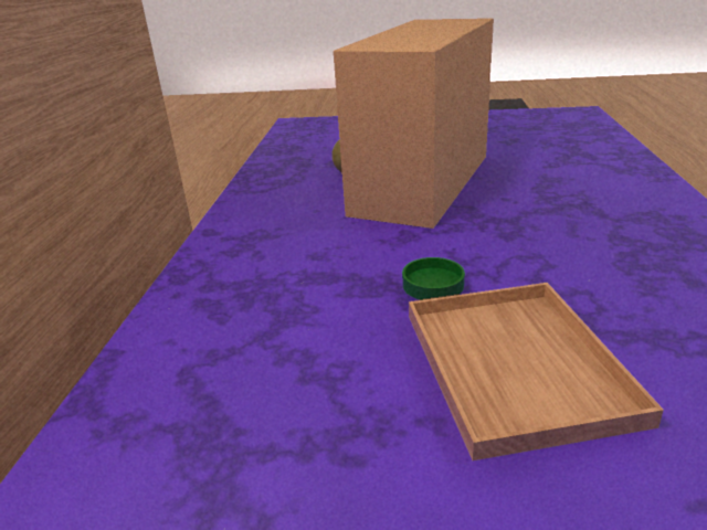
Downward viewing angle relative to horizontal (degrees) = 29 degrees
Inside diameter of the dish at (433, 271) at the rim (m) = 0.053 m
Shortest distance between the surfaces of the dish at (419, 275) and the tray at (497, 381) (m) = 0.017 m
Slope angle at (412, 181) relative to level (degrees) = 90 degrees
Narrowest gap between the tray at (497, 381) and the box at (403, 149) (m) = 0.163 m
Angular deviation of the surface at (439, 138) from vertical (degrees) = 0 degrees
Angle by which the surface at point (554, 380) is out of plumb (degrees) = 90 degrees
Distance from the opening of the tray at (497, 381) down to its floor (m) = 0.013 m
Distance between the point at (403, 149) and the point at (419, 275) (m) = 0.149 m
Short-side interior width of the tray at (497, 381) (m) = 0.119 m
